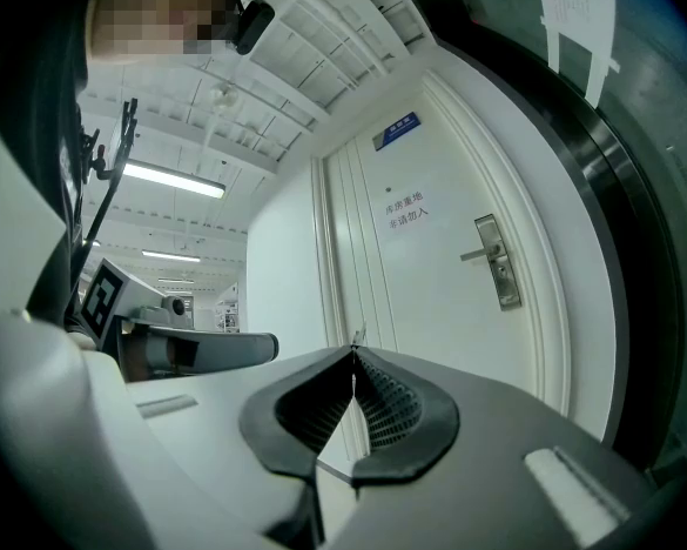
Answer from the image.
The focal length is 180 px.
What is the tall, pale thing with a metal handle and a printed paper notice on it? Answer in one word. Door
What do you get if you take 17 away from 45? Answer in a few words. You get 28
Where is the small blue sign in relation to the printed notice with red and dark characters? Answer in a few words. Above the notice
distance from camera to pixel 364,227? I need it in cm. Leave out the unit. 88.9
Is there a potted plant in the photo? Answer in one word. No
